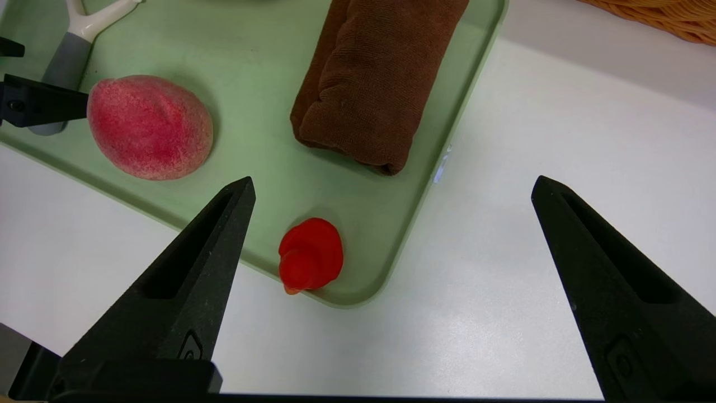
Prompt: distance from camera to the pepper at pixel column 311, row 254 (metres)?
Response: 0.241 m

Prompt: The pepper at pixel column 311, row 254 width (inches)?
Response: 1.7 in

